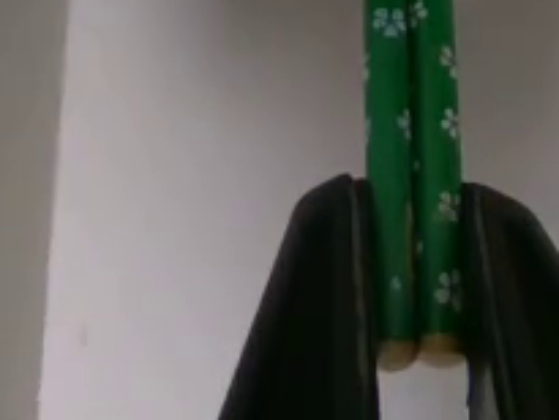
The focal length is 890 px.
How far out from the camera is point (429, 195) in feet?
0.402

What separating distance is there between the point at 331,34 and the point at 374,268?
0.125 m

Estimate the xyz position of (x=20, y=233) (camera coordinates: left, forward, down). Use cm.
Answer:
(6.4, 22.9, 0.6)

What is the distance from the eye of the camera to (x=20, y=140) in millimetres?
223

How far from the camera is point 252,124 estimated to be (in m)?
0.237

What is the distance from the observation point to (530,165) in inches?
8.91

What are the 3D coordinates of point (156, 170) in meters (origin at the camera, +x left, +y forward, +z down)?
(0.032, 0.240, -0.010)

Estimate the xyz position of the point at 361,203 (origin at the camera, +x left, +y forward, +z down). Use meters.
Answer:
(-0.012, 0.124, -0.001)

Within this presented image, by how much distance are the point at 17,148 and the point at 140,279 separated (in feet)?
0.156

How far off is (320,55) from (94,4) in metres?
0.059

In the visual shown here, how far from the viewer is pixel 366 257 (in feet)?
0.379

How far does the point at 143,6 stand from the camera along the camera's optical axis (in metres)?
0.235

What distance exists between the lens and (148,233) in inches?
9.54

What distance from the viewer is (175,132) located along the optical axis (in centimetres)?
23.9

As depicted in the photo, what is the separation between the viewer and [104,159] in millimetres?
240
